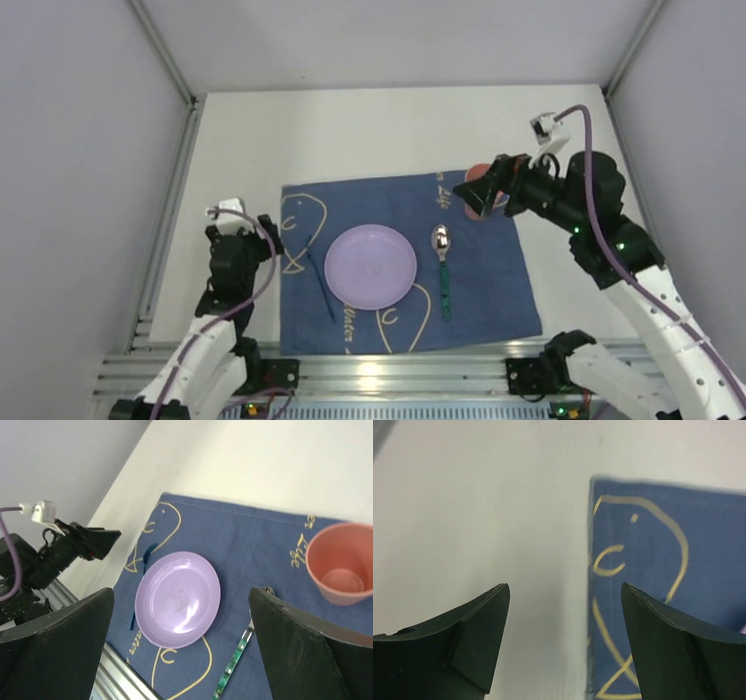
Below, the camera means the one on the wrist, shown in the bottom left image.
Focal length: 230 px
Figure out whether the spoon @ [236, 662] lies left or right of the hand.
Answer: right
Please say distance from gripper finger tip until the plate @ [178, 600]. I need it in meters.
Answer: around 0.340 m
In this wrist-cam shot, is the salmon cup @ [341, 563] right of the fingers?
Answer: yes
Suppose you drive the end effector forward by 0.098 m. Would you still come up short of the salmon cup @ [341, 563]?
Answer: yes
